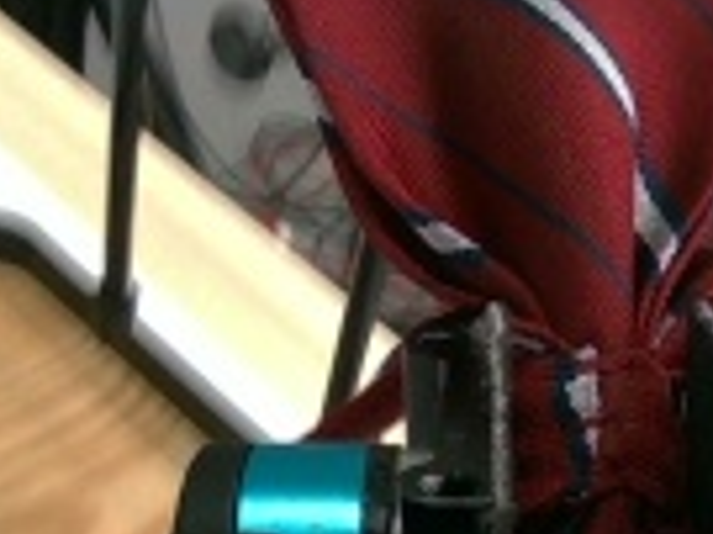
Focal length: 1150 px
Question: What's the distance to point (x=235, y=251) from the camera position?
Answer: The depth of point (x=235, y=251) is 451 millimetres.

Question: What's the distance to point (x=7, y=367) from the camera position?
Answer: The depth of point (x=7, y=367) is 358 millimetres.

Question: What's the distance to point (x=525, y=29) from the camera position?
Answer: The depth of point (x=525, y=29) is 120 millimetres.

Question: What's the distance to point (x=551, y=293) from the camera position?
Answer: The depth of point (x=551, y=293) is 116 millimetres.

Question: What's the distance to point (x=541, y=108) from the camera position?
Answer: The depth of point (x=541, y=108) is 118 millimetres.

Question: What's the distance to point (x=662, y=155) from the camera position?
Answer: The depth of point (x=662, y=155) is 123 millimetres.

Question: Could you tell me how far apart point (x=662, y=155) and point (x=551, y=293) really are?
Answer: distance from point (x=662, y=155) to point (x=551, y=293) is roughly 21 millimetres

